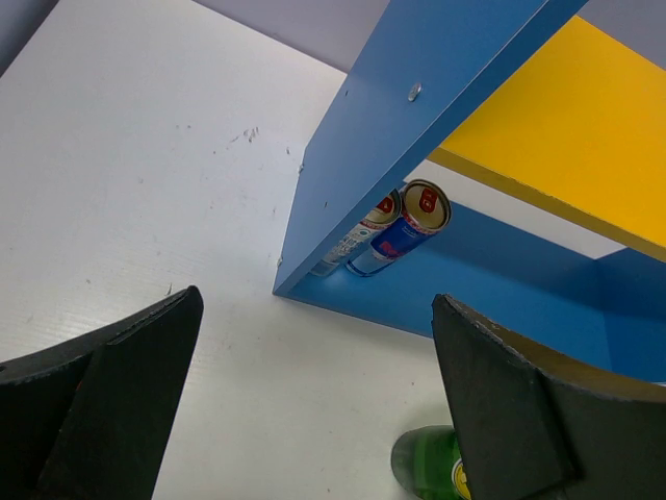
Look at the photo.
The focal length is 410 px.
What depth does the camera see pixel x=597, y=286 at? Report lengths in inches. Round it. 25
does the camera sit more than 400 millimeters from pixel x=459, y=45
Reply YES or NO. NO
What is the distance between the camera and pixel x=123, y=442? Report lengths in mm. 95
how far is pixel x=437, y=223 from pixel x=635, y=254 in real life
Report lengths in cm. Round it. 42
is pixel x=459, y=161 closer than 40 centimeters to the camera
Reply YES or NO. YES
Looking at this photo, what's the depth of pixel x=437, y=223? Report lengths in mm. 365
